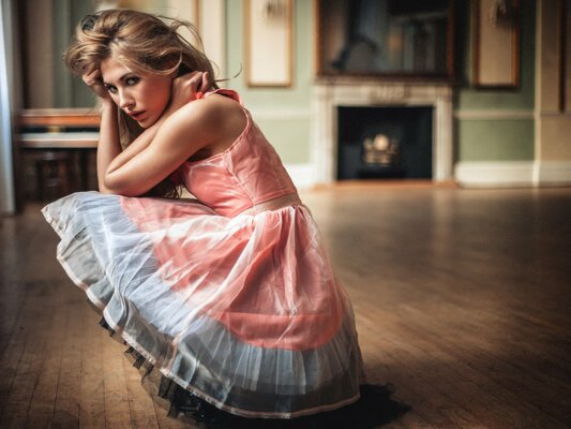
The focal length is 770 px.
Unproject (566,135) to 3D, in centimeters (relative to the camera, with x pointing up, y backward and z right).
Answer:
(99, -978, 353)

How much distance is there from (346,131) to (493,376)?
7.67 meters

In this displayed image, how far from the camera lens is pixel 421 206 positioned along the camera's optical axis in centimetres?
676

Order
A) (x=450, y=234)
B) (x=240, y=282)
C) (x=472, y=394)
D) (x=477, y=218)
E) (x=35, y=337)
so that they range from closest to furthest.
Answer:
1. (x=240, y=282)
2. (x=472, y=394)
3. (x=35, y=337)
4. (x=450, y=234)
5. (x=477, y=218)

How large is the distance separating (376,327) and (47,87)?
21.9 ft

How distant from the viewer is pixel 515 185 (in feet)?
31.6

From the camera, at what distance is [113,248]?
145 centimetres

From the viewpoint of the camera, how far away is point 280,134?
894 centimetres

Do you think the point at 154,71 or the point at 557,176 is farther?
the point at 557,176

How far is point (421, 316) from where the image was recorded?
256cm

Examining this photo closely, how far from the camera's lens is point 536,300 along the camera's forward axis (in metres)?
2.80

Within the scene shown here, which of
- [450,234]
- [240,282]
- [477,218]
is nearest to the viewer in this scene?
[240,282]

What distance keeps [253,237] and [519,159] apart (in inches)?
348

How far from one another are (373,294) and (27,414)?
160 cm

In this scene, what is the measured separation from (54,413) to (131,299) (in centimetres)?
40

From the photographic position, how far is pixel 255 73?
8747mm

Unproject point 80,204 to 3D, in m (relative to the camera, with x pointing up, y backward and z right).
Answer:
(0.02, -1.53, -0.40)

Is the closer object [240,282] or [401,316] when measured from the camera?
[240,282]

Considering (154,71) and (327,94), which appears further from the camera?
(327,94)

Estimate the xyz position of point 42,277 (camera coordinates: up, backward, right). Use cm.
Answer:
(-28, -343, -108)

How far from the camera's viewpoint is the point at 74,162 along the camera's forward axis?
7.85 metres

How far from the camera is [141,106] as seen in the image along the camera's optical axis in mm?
1516

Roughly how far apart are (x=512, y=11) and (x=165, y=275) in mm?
8875
